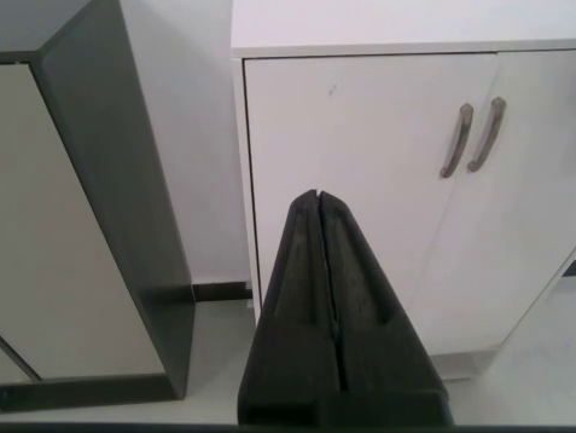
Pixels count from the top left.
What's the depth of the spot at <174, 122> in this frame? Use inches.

29.8 in

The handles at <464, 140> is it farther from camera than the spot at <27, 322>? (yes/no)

No

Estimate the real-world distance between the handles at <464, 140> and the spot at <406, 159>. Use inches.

2.8 in

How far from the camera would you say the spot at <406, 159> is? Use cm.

49.7 cm

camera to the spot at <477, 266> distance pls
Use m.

0.661 m

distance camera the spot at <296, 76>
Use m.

0.418 m

